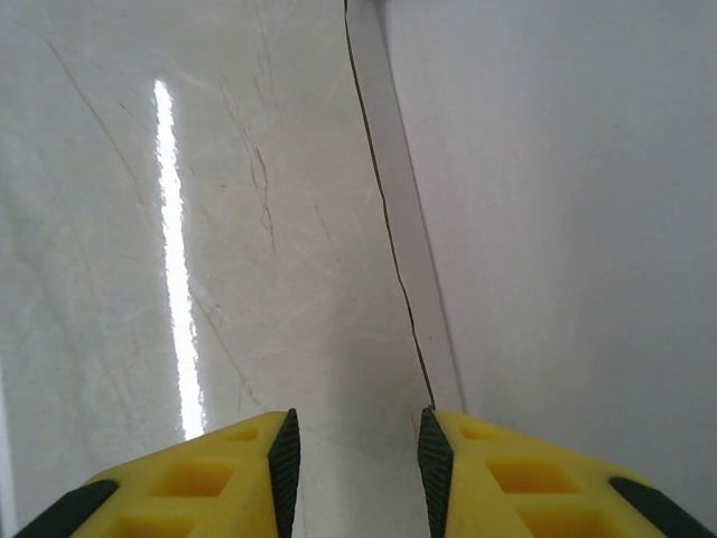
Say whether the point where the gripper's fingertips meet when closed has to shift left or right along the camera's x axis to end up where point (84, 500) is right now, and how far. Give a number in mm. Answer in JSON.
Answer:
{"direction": "left", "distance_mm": 38}

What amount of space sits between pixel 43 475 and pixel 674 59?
242 millimetres

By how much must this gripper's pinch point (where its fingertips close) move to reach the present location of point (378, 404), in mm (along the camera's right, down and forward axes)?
(6, 7, 47)

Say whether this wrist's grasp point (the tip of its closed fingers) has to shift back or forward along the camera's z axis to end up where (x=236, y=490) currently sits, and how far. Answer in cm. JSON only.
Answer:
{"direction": "back", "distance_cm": 3.2}

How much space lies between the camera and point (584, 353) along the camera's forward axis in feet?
0.453

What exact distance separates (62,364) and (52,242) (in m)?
0.040

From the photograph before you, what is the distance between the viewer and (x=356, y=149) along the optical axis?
0.139 m

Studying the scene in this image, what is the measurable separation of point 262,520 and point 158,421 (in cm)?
9.2

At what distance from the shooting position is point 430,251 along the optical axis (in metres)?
0.139

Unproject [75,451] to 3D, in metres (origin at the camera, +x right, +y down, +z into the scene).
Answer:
(-0.090, 0.059, 0.142)

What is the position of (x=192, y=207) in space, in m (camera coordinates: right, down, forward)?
(-0.051, -0.020, 0.140)

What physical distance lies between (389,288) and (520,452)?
0.075 m

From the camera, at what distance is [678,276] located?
0.137 meters

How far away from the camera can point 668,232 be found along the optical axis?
0.137m

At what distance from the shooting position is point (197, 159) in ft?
0.459

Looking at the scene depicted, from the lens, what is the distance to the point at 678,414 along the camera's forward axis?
0.137 meters

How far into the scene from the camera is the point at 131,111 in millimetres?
140

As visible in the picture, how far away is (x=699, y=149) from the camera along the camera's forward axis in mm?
137

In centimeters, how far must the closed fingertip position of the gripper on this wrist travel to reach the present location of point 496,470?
3.2

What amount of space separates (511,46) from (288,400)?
13.3 cm

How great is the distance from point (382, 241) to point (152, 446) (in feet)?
0.325

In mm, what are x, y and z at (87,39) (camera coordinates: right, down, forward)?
(-86, -74, 141)
